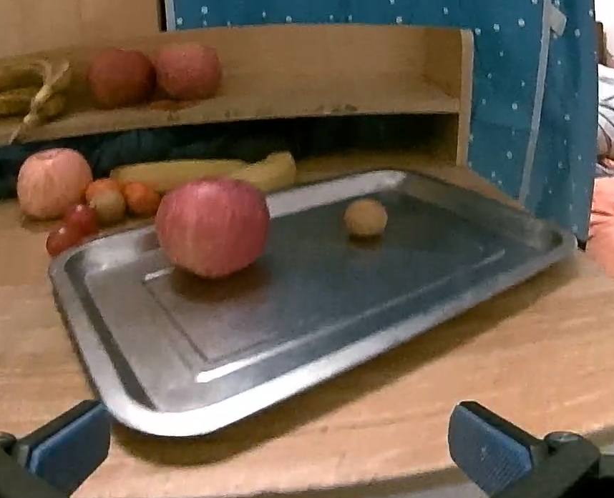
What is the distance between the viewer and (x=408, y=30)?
0.56 meters

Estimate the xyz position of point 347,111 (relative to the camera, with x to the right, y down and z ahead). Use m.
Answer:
(0.038, -0.128, 0.480)

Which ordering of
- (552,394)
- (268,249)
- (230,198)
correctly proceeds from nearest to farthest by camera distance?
(552,394) → (230,198) → (268,249)

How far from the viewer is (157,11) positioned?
0.52 metres

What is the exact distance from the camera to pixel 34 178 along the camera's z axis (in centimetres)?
38.3

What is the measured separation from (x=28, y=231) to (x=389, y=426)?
0.33 m

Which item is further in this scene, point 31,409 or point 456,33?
point 456,33

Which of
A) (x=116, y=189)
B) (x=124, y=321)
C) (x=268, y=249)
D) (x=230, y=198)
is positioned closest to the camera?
(x=124, y=321)

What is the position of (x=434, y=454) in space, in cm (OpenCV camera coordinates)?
(4.9, 7.6, 18.4)

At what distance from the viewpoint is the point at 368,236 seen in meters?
0.36

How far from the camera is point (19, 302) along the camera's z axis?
28.7 cm

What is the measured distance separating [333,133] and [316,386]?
38.6cm

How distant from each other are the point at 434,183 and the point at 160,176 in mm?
224

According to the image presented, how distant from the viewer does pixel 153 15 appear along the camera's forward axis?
0.52 meters

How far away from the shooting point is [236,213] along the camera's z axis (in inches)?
11.45

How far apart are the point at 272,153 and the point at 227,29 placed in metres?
0.17

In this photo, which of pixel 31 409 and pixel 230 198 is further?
pixel 230 198

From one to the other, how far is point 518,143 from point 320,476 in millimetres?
529

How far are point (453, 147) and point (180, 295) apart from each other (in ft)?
1.11

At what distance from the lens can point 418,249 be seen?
34.2 cm

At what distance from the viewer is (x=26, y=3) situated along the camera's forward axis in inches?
19.49

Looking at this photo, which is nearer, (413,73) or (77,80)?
(77,80)

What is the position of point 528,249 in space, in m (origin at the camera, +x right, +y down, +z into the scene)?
(0.149, -0.001, 0.334)
